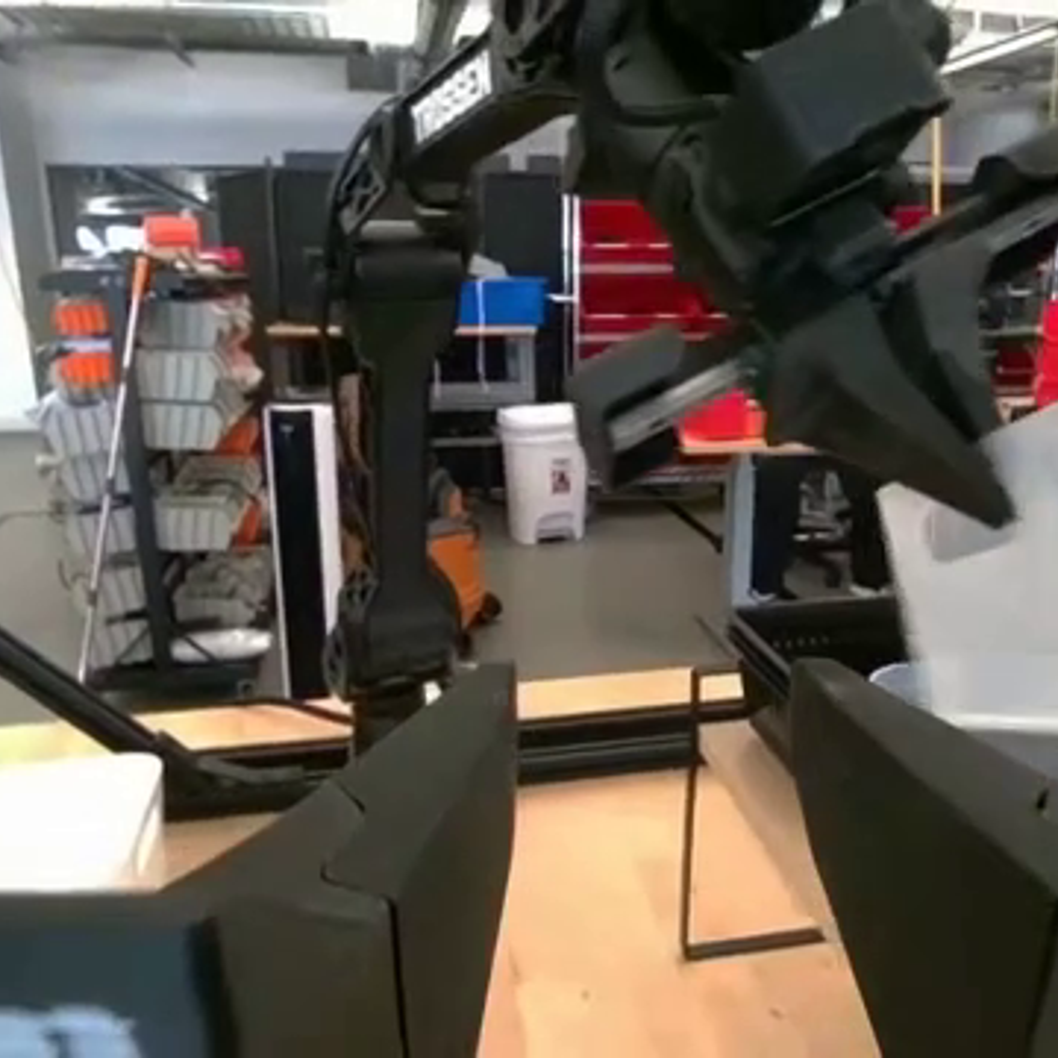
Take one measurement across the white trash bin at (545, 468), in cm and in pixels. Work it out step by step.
Physical size ≈ 54.4 cm
Opposite edges: (537, 407), (552, 535)
Size in the image = √((552 − 537)² + (535 − 407)²) = 129 px
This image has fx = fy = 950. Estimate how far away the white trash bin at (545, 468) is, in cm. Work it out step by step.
Distance = focal length × physical size / size in the image = 950 × 54.4 / 129 = 400.6 cm
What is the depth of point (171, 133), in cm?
470.7
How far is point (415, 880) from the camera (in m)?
0.061
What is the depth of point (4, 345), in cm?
482.0
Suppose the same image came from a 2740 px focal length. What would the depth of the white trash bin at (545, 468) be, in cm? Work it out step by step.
Distance = focal length × physical size / size in the image = 2740 × 54.4 / 129 = 1155.5 cm
